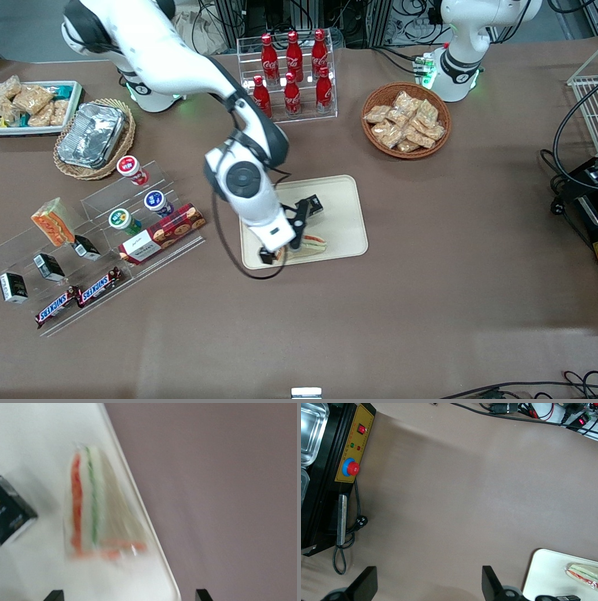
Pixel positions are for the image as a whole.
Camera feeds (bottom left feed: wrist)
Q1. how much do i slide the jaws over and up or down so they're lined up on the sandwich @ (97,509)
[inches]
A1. left by 1.7, up by 1.9

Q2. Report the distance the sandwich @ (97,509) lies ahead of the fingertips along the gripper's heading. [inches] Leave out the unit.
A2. 3.6

